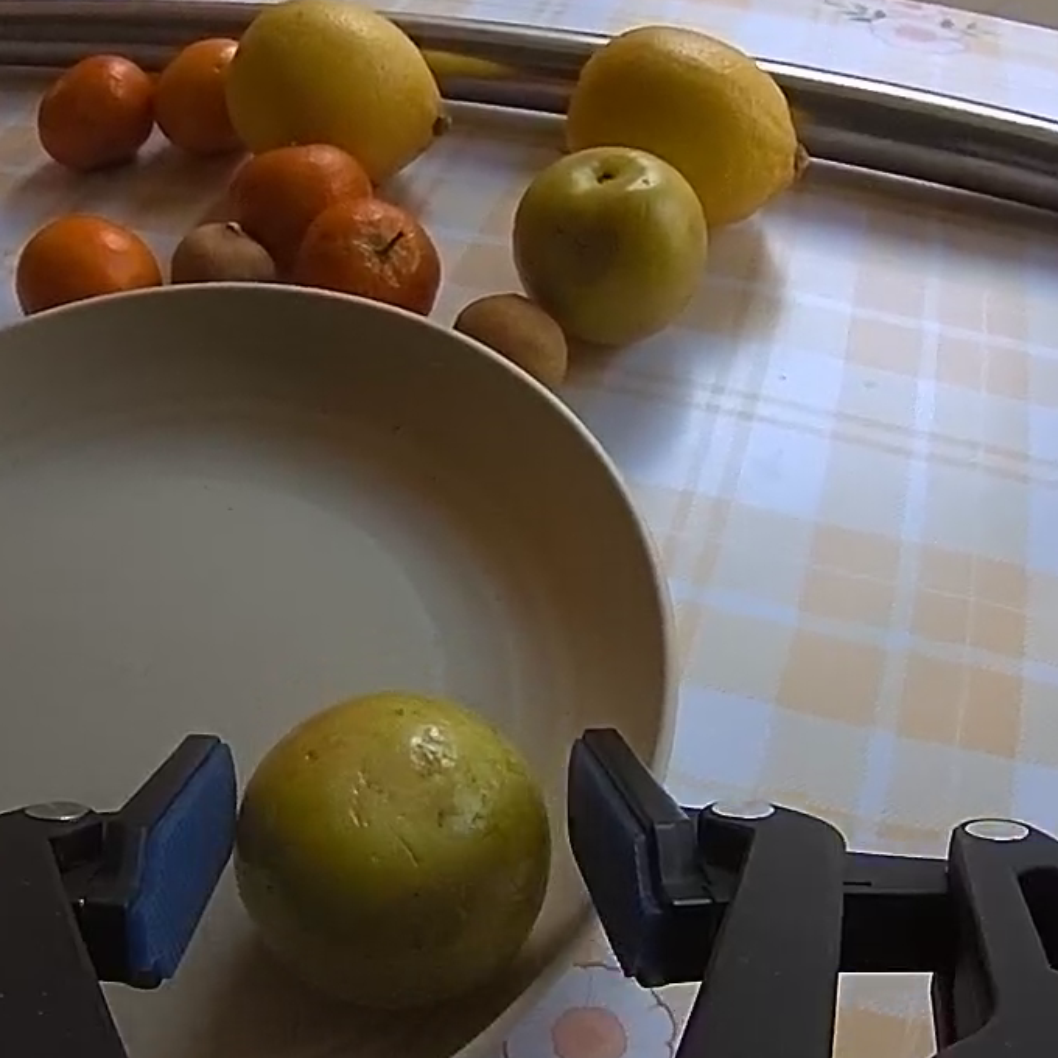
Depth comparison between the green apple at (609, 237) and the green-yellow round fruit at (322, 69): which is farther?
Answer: green-yellow round fruit
